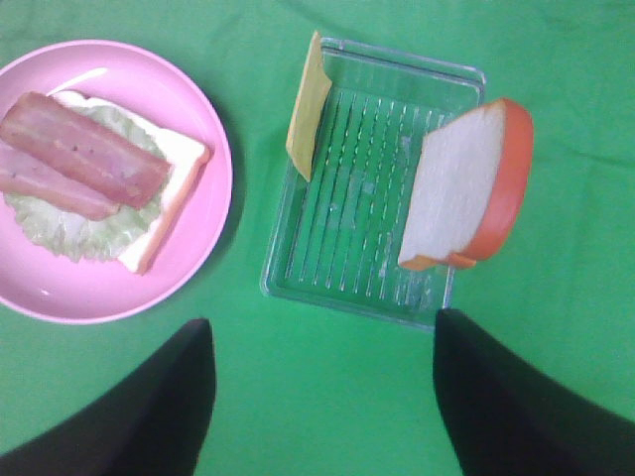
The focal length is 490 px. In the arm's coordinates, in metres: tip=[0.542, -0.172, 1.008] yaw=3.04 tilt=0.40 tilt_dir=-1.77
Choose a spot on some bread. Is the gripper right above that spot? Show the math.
Bread: pixel (472, 169)
Spot straight below the gripper: (295, 270)
Gap right in the image ≈ 0.106 m
Gap up in the image ≈ 0.068 m
Image right, in the arm's axes = (cos(yaw), sin(yaw)) = (cos(3.04), sin(3.04)) = (-0.995, 0.101)
Image up, in the arm's axes = (-sin(yaw), cos(yaw)) = (-0.101, -0.995)
Move = gap right × image right + gap up × image up = 0.106 × (-0.995, 0.101) + 0.068 × (-0.101, -0.995) = (-0.112, -0.057) m
Target = tip + move = (0.542, -0.172) + (-0.112, -0.057) = (0.430, -0.229) m
Length of the move = √((-0.112)² + (-0.057)²) = 0.126 m
Lined up (within 0.02 m)? 0.126 ≥ 0.02, so no
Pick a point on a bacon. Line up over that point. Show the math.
Bacon: pixel (82, 149)
Spot straight below the gripper: (295, 270)
Gap right in the image ≈ -0.157 m
Gap up in the image ≈ 0.091 m
Image right, in the arm's axes = (cos(yaw), sin(yaw)) = (cos(3.04), sin(3.04)) = (-0.995, 0.101)
Image up, in the arm's axes = (-sin(yaw), cos(yaw)) = (-0.101, -0.995)
Move = gap right × image right + gap up × image up = -0.157 × (-0.995, 0.101) + 0.091 × (-0.101, -0.995) = (0.147, -0.106) m
Target = tip + move = (0.542, -0.172) + (0.147, -0.106) = (0.689, -0.278) m
Length of the move = √(0.147² + (-0.106)²) = 0.181 m
Lined up before moving (within 0.02 m)? 0.181 ≥ 0.02, so no
